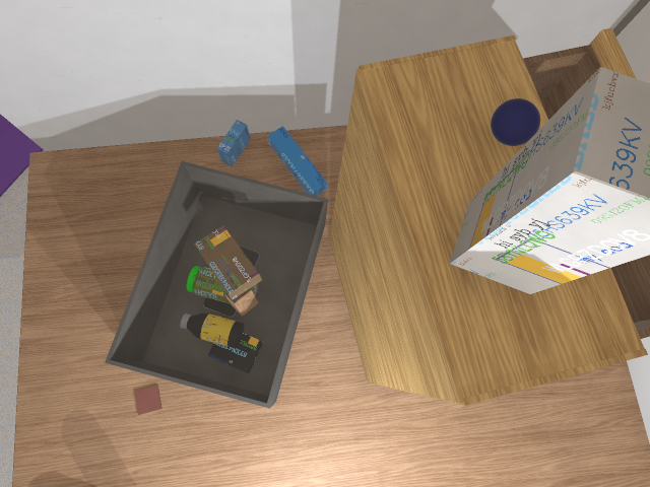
What is the distance between the camera and the spot at pixel (165,296)? 39.3in
Let me know how far beyond the spot at pixel (244,265) the spot at pixel (149,204) sits along the viewing direction. 7.0in
How far back from the lens is the bottle at (213,329)? 35.9in
Quick check: how far is the spot at pixel (165,296) from the bottle at (213,329)? 6.4in
At what distance from the camera does the spot at pixel (42,465) appear? 35.9in
Quick one: depth of the box at (239,354)? 37.4in
